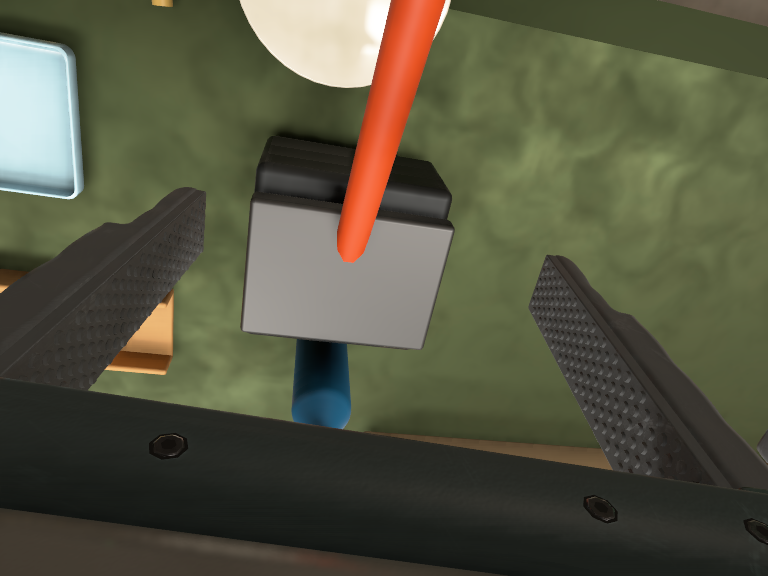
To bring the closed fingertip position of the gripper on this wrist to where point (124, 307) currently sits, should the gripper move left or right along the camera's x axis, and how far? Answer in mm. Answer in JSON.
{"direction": "left", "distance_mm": 64}

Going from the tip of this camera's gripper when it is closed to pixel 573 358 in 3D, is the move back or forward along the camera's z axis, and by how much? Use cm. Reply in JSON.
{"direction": "back", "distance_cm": 3.9}

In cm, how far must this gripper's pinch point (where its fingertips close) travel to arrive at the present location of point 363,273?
23.0

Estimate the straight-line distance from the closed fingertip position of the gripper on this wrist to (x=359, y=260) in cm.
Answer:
22.5

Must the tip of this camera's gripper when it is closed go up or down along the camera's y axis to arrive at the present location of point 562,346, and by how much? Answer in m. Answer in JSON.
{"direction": "down", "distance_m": 0.033}

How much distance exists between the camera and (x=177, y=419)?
0.074 m

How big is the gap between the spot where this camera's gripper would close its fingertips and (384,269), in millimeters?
230

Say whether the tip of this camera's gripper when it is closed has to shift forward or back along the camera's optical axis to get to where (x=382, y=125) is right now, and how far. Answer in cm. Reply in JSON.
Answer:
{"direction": "forward", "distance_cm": 10.5}

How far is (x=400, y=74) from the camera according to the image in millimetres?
284

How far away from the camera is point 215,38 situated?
18.01 inches

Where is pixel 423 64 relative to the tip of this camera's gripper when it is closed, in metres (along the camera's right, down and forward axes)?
(0.024, -0.104, 0.076)

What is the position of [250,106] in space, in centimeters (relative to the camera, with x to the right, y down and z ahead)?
(-12.0, -16.3, 48.6)

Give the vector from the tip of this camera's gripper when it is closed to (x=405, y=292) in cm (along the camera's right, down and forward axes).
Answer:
(2.1, 1.8, 24.2)

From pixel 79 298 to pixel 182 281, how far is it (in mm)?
467

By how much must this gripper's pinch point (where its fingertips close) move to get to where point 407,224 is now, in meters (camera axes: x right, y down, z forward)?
(0.022, -0.036, 0.214)

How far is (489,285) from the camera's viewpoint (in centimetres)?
60.1

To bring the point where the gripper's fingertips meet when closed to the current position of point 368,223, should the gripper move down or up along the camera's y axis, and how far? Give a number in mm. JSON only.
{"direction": "up", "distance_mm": 33}

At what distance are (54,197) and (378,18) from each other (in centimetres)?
34.0

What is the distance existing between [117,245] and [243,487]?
0.098 metres

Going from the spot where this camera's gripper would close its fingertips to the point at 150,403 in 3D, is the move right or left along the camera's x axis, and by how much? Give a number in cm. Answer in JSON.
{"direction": "left", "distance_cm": 2.9}
